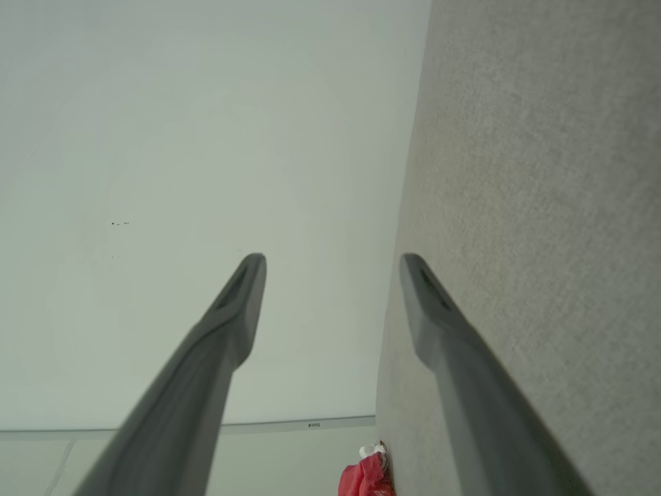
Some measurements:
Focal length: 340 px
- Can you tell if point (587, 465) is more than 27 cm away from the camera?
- no
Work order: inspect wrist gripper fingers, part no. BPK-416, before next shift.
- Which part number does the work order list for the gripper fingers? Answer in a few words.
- Part no. BPK-416
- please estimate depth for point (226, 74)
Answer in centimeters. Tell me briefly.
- 50.4 cm from the camera.
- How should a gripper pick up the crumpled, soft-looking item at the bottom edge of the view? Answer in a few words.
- Pinch a fold gently and lift slowly.
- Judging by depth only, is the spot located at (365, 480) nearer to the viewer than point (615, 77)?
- no
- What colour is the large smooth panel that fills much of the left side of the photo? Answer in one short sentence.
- The panel is a pale, slightly greenish white.
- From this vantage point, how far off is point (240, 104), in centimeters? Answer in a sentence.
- I'd say 53.1 cm.
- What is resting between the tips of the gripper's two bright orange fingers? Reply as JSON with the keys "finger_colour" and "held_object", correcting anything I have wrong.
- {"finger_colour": "grey, not bright orange", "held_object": null}
